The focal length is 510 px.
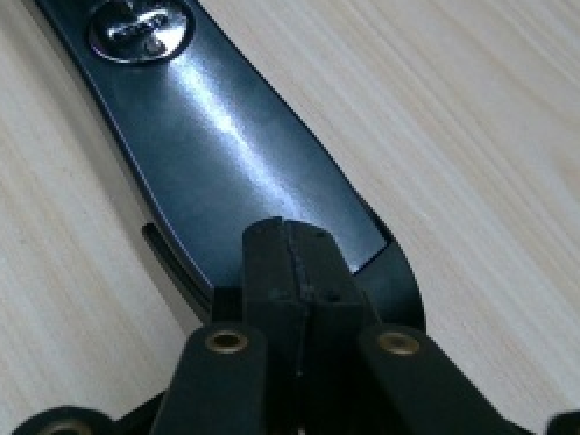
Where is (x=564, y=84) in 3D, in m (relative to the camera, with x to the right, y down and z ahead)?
(0.092, -0.045, 0.182)

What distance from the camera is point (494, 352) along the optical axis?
13.8 cm

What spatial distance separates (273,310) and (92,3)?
0.106m

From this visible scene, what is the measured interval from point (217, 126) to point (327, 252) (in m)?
0.055

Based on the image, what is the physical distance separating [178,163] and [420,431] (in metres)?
0.087

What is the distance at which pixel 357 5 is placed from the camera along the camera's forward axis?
17.4 centimetres

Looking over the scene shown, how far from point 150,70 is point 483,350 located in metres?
0.113

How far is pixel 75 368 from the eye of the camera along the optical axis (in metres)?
0.112

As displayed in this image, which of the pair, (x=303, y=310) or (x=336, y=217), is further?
(x=336, y=217)

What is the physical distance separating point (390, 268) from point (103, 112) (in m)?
0.078

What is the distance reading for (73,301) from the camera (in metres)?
0.117

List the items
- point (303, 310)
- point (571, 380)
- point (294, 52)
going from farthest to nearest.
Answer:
1. point (294, 52)
2. point (571, 380)
3. point (303, 310)

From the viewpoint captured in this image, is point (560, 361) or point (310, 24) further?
point (310, 24)

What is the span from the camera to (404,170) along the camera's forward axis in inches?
6.03

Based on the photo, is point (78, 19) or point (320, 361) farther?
point (78, 19)

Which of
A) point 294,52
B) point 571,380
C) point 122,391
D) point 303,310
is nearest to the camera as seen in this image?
point 303,310

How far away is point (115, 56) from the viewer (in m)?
0.127

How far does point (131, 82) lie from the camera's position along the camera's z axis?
125mm

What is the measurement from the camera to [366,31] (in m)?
0.171

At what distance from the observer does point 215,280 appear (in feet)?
0.358

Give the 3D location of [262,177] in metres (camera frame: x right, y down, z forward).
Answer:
(-0.007, -0.010, 0.123)

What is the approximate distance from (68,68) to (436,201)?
11.3cm

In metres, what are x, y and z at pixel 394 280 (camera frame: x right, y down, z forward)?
(0.022, 0.013, 0.109)
